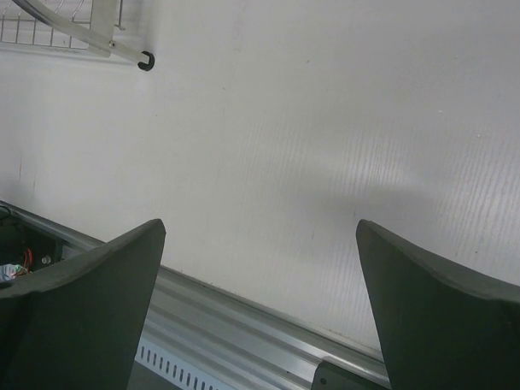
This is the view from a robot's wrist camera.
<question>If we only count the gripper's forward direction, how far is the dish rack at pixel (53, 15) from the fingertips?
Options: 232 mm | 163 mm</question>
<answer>232 mm</answer>
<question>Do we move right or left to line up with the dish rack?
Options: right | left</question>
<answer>left</answer>
